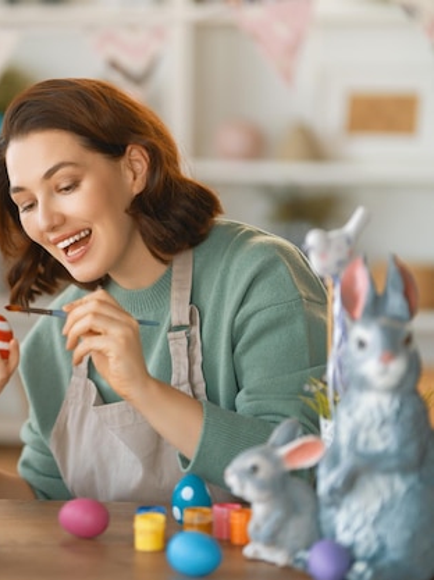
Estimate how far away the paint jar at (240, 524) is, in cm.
236.7
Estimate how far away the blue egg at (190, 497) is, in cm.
249.3
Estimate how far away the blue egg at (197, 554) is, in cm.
223.7
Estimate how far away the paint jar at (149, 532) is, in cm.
235.0
